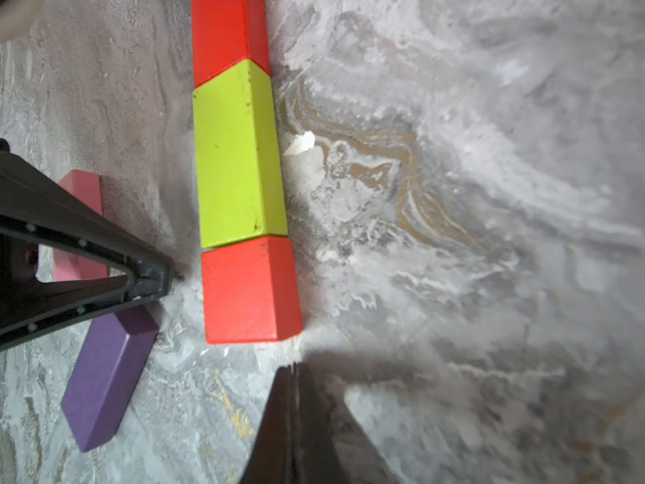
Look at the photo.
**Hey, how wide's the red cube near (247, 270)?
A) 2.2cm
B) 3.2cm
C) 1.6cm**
B) 3.2cm

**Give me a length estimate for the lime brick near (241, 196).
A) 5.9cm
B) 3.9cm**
A) 5.9cm

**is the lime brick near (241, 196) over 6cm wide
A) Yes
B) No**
B) No

